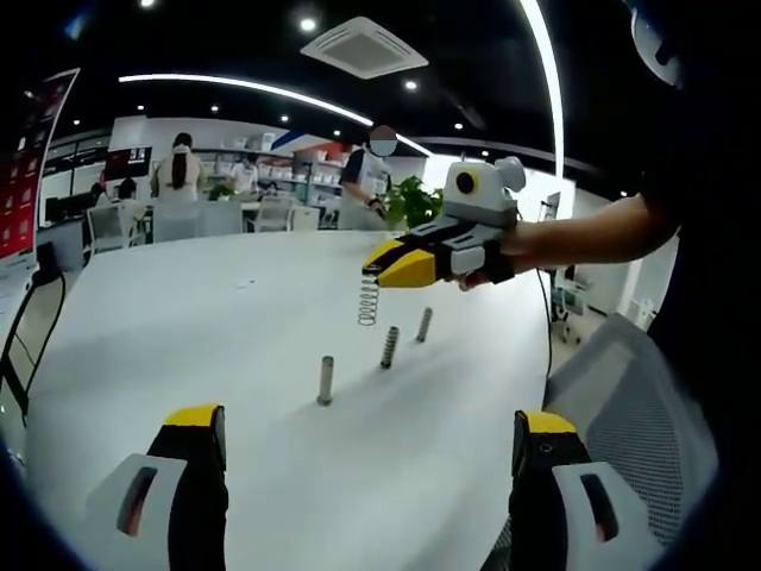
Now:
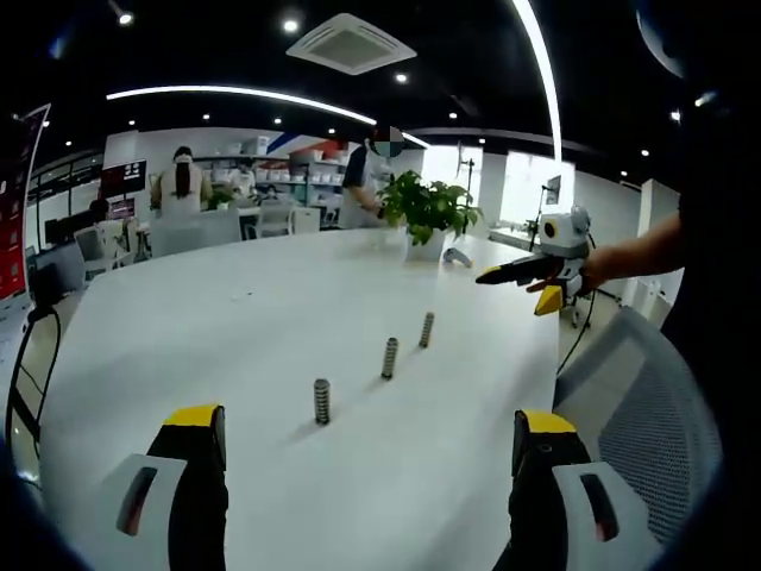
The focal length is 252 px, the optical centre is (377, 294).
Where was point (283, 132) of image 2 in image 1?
[289, 130]
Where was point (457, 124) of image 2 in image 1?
[461, 135]
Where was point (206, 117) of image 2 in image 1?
[214, 108]
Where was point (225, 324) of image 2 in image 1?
[227, 308]
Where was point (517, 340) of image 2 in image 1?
[510, 342]
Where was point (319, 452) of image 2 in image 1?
[320, 431]
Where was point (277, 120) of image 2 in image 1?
[284, 118]
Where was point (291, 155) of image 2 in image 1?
[295, 153]
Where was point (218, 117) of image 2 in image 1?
[226, 109]
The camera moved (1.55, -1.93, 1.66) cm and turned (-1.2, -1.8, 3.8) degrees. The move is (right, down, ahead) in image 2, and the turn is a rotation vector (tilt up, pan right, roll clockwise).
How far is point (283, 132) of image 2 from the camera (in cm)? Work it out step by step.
In image 1: (289, 130)
Lens distortion: too large to triangulate
Depth ≈ 396.8 cm
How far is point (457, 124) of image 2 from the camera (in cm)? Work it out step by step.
In image 1: (461, 135)
Lens distortion: too large to triangulate
Depth ≈ 402.7 cm
